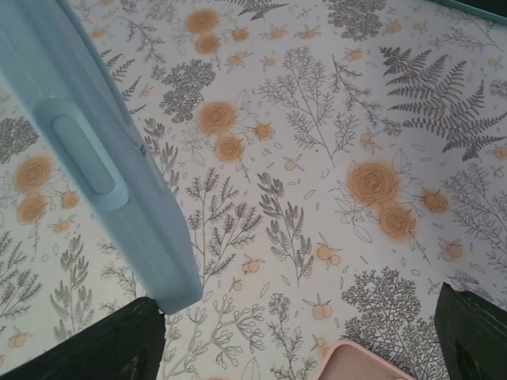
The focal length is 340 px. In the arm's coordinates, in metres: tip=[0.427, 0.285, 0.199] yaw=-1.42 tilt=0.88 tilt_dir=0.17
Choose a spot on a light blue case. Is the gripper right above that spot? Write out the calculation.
Light blue case: at (26, 32)
Where the gripper would land: (315, 338)
Gap right in the picture ≈ -0.052 m
Gap up in the picture ≈ 0.047 m
Picture right, in the arm's axes = (cos(yaw), sin(yaw)) = (cos(-1.42), sin(-1.42)) = (0.150, -0.989)
Picture up, in the arm's axes = (-sin(yaw), cos(yaw)) = (0.989, 0.150)
Move = gap right * picture right + gap up * picture up = -0.052 * (0.150, -0.989) + 0.047 * (0.989, 0.150) = (0.039, 0.058) m
Goal = tip + move = (0.427, 0.285) + (0.039, 0.058) = (0.466, 0.343) m
Length of the move = sqrt(0.039^2 + 0.058^2) = 0.070 m
Lined up (within 0.02 m)? 0.070 >= 0.02, so no
